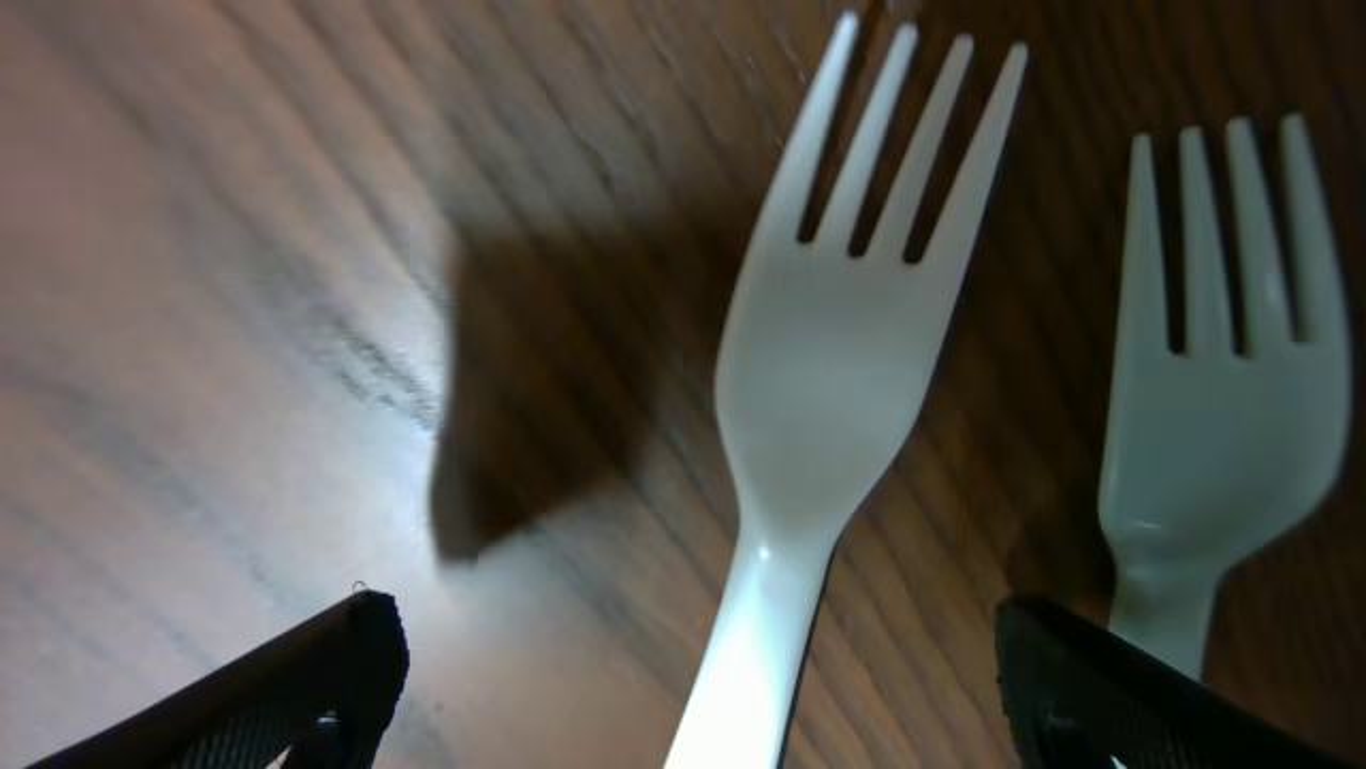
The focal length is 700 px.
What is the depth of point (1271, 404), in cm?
7.7
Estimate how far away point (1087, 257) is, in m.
0.082
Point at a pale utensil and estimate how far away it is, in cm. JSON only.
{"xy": [837, 321], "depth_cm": 8.7}
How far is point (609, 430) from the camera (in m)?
0.095
